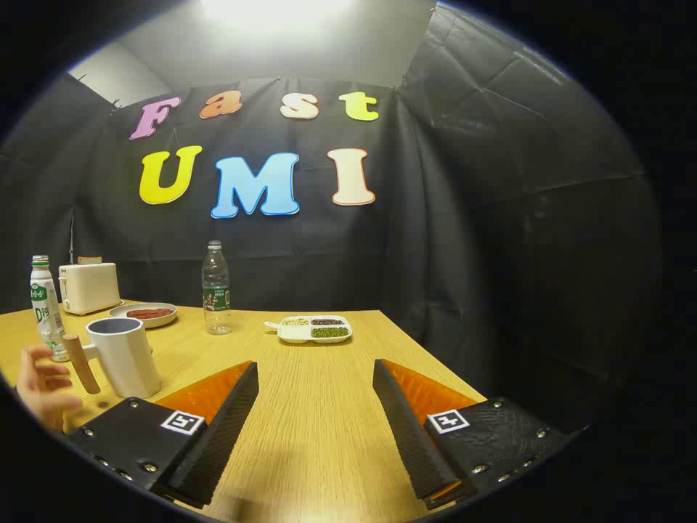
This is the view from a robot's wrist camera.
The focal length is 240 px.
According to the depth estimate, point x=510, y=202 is 528 mm from the camera.
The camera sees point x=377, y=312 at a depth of 710 mm.
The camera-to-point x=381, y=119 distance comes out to 911 mm.
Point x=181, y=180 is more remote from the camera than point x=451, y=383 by 519 mm.
